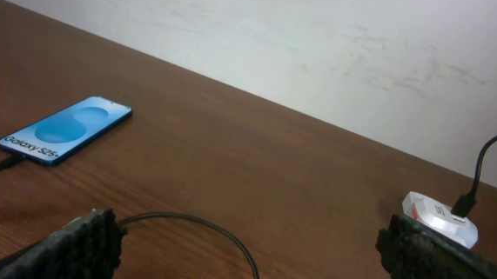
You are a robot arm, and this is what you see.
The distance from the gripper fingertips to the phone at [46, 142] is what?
34.7cm.
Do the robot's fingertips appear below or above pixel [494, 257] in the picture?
Above.
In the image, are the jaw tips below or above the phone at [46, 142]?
Below.
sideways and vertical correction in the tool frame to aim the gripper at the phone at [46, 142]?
25.1cm left, 9.2cm down.
